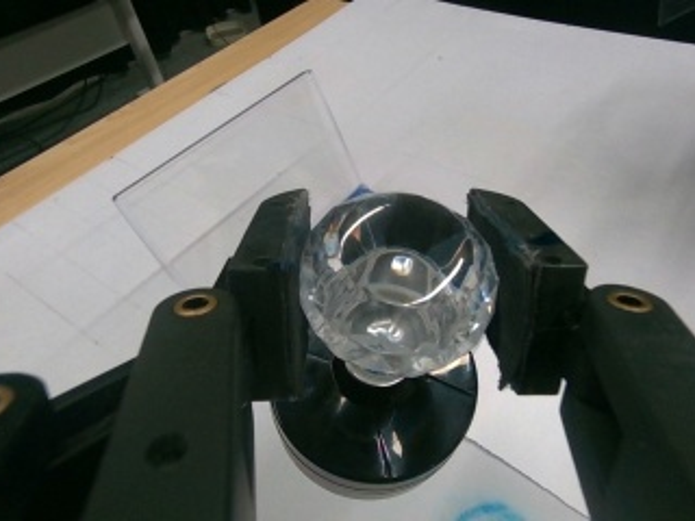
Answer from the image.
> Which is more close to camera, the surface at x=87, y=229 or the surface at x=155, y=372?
the surface at x=155, y=372
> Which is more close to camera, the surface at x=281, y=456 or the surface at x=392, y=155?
the surface at x=281, y=456
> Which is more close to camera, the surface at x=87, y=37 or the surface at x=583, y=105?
the surface at x=583, y=105
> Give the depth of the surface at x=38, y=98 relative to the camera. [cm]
160.5 cm
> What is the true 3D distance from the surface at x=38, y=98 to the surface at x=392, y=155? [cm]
169.6 cm
